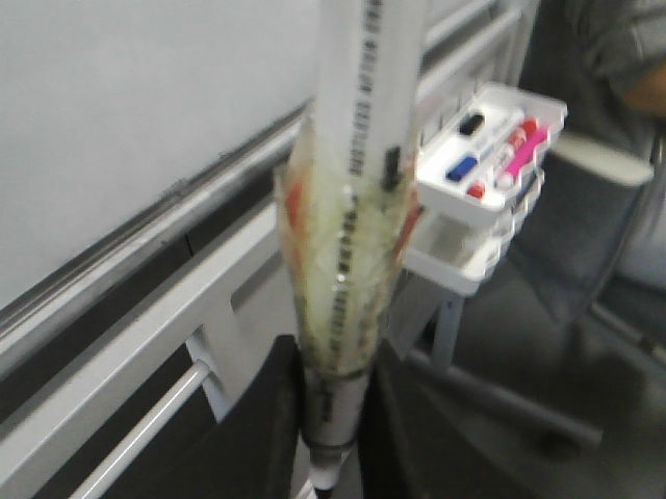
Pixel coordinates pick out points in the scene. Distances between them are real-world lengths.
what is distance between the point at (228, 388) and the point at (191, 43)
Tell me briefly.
~185 millimeters
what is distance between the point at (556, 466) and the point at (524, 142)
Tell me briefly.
~709 millimeters
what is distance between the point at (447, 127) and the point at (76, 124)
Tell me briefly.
~391 millimeters
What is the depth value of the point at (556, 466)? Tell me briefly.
Roughly 924 millimeters.
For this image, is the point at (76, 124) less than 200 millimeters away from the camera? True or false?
True
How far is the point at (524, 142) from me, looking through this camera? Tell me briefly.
It's about 476 millimeters away.
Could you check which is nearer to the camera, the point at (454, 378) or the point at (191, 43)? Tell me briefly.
The nearer one is the point at (191, 43).
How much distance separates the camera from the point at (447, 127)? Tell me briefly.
489 millimeters.
